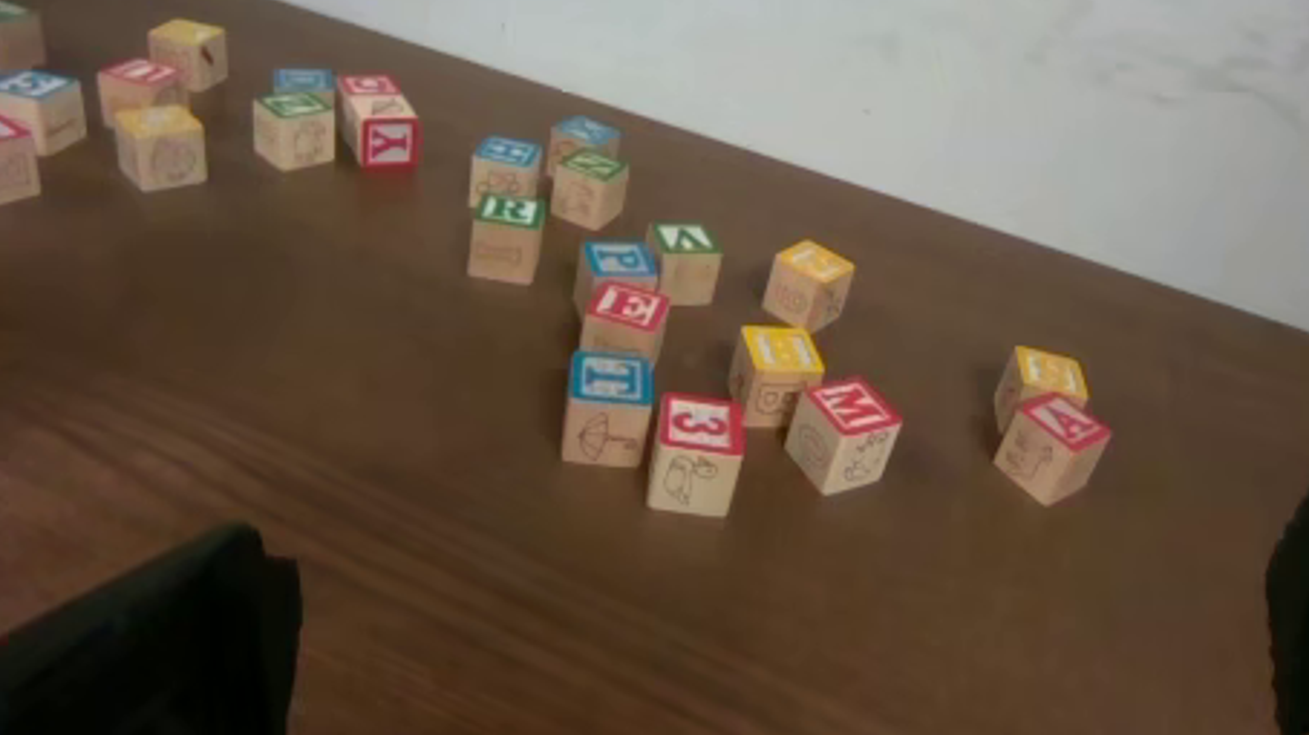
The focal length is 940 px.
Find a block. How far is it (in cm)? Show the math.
Position in the image: (699, 442)
Opposite edges: (690, 511), (703, 399)
Size in the image = √((703 - 690)² + (511 - 399)²) = 113 px
True size ≈ 4.0 cm
Depth = focal length × true size / size in the image = 940 × 4.0 / 113 = 33.3 cm
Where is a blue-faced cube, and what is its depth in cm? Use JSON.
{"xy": [38, 99], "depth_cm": 44.4}
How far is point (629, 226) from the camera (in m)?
0.52
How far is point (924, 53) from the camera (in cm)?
58.8
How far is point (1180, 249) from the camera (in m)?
0.59
